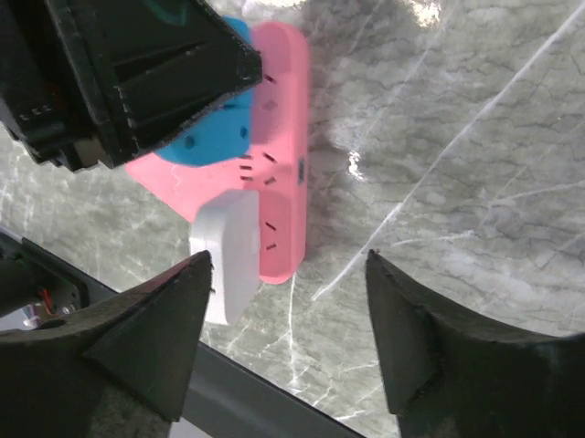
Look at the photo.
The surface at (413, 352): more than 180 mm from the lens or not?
no

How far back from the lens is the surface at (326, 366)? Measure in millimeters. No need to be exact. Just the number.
277

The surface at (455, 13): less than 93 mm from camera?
no

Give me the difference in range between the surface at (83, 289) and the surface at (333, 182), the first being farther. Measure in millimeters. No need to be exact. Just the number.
180

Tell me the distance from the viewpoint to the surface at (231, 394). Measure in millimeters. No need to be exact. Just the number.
342

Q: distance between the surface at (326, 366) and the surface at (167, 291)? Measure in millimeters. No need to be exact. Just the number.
207

